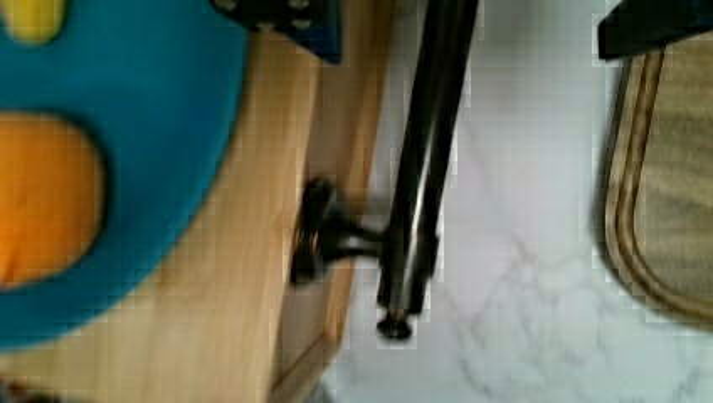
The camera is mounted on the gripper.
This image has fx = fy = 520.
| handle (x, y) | (x=426, y=158) |
